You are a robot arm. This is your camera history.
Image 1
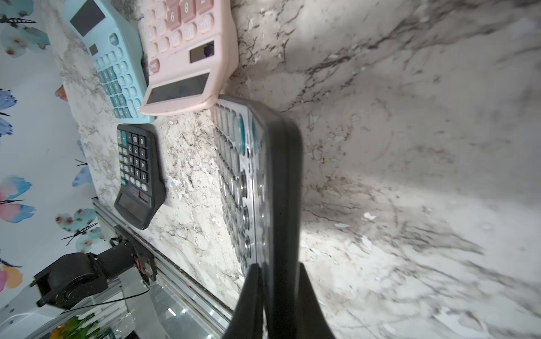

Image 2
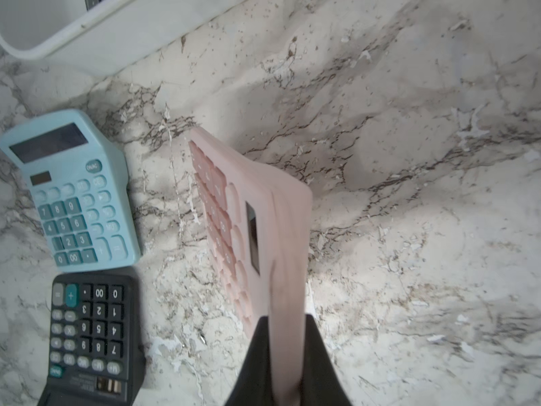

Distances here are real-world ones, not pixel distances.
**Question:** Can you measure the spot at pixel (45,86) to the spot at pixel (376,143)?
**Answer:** Somewhere around 37 centimeters.

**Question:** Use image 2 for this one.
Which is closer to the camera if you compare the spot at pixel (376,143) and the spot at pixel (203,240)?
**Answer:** That's the spot at pixel (376,143).

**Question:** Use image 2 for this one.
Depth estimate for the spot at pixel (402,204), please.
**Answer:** 17 centimeters.

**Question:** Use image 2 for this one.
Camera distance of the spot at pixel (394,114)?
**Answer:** About 16 centimeters.

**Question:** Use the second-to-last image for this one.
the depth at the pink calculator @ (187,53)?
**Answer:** About 16 centimeters.

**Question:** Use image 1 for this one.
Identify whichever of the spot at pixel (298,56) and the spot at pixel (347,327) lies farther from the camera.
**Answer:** The spot at pixel (347,327) is the farther one.

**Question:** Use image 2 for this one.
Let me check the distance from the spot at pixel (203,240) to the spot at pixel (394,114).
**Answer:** It's about 19 centimeters.

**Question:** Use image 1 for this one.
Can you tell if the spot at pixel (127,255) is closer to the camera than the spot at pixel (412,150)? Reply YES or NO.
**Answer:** NO

